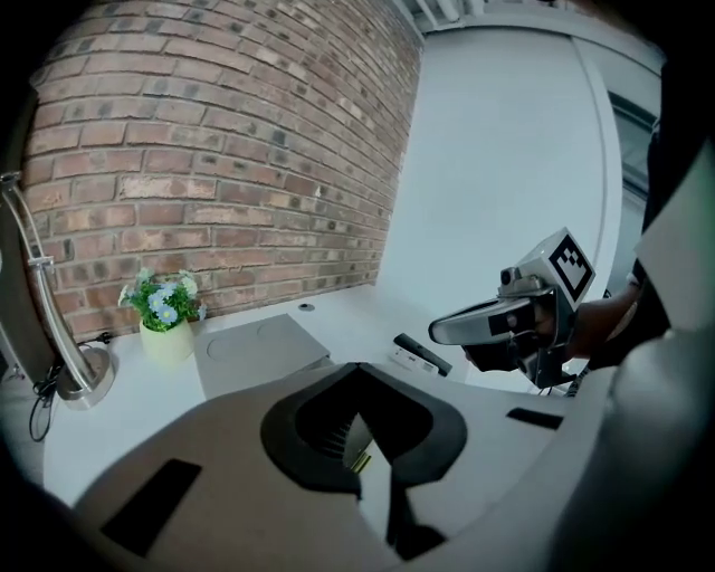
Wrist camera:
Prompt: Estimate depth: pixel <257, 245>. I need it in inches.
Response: 17.7

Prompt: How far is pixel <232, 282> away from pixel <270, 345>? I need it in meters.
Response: 0.247

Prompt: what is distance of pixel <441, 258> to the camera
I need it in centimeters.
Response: 80.8

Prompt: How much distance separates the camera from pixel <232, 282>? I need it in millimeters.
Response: 426

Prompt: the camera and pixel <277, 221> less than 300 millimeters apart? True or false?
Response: false

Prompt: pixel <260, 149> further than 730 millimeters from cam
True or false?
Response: false

